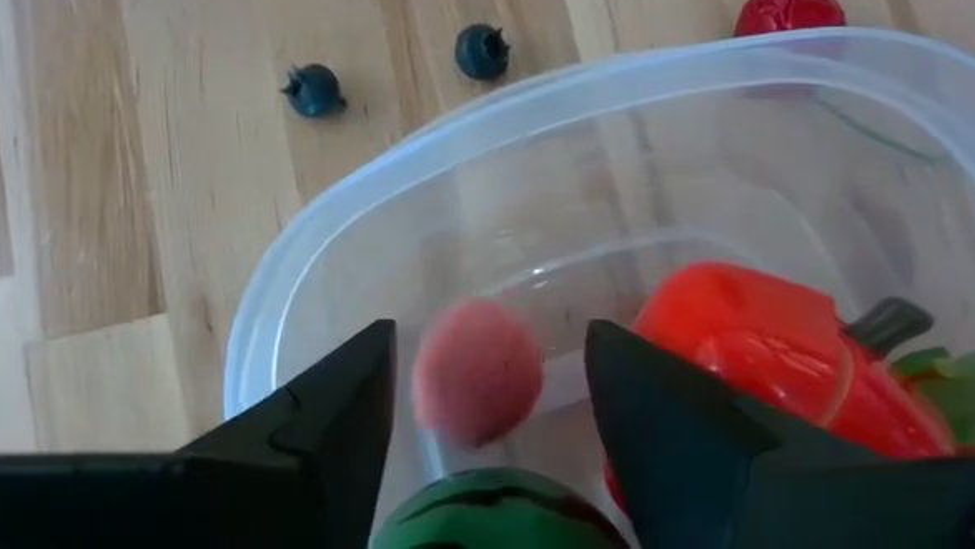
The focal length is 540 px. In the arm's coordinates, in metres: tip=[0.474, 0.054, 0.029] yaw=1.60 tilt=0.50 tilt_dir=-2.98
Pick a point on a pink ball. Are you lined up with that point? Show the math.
Pink ball: pixel (476, 371)
Spot straight below the gripper: (502, 346)
Offset right in the picture ~ -0.006 m
Offset up in the picture ~ -0.006 m
Picture right, in the arm's axes = (cos(yaw), sin(yaw)) = (cos(1.60), sin(1.60)) = (-0.029, 1.000)
Picture up, in the arm's axes = (-sin(yaw), cos(yaw)) = (-1.000, -0.029)
Move = offset right * picture right + offset up * picture up = -0.006 * (-0.029, 1.000) + (-0.006) * (-1.000, -0.029) = (0.006, -0.006) m
New position = tip + move = (0.474, 0.054) + (0.006, -0.006) = (0.480, 0.048) m
Length of the move = sqrt(0.006**2 + (-0.006)**2) = 0.008 m
Lined up (within 0.02 m)? 0.008 < 0.02, so yes
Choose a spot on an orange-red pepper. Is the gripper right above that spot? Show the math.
Orange-red pepper: pixel (766, 350)
Spot straight below the gripper: (502, 346)
Offset right in the picture ~ 0.041 m
Offset up in the picture ~ 0.000 m
Picture right, in the arm's axes = (cos(yaw), sin(yaw)) = (cos(1.60), sin(1.60)) = (-0.029, 1.000)
Picture up, in the arm's axes = (-sin(yaw), cos(yaw)) = (-1.000, -0.029)
Move = offset right * picture right + offset up * picture up = 0.041 * (-0.029, 1.000) + 0.000 * (-1.000, -0.029) = (-0.001, 0.041) m
New position = tip + move = (0.474, 0.054) + (-0.001, 0.041) = (0.473, 0.095) m
Length of the move = sqrt((-0.001)**2 + 0.041**2) = 0.041 m
Lined up (within 0.02 m)? 0.041 >= 0.02, so no
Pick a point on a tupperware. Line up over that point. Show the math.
Tupperware: pixel (415, 215)
Spot straight below the gripper: (502, 346)
Offset right in the picture ~ -0.023 m
Offset up in the picture ~ 0.035 m
Picture right, in the arm's axes = (cos(yaw), sin(yaw)) = (cos(1.60), sin(1.60)) = (-0.029, 1.000)
Picture up, in the arm's axes = (-sin(yaw), cos(yaw)) = (-1.000, -0.029)
Move = offset right * picture right + offset up * picture up = -0.023 * (-0.029, 1.000) + 0.035 * (-1.000, -0.029) = (-0.034, -0.024) m
New position = tip + move = (0.474, 0.054) + (-0.034, -0.024) = (0.440, 0.030) m
Length of the move = sqrt((-0.034)**2 + (-0.024)**2) = 0.042 m
Already lined up (within 0.02 m)? 0.042 >= 0.02, so no
